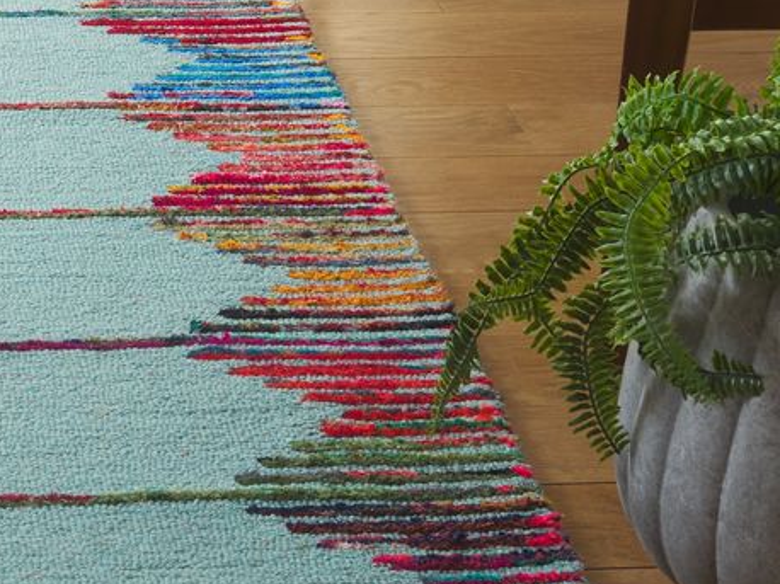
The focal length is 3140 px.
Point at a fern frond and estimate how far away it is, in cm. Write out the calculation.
Position in the image: (653, 274)
Edge pixels: (636, 152), (693, 397)
Apparent span = √((693 − 636)² + (397 − 152)²) = 252 px
True span ≈ 18.2 cm
Depth = focal length × true span / apparent span = 3140 × 18.2 / 252 = 226.8 cm
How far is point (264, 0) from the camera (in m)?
3.280
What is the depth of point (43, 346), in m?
2.674
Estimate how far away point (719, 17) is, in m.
2.498
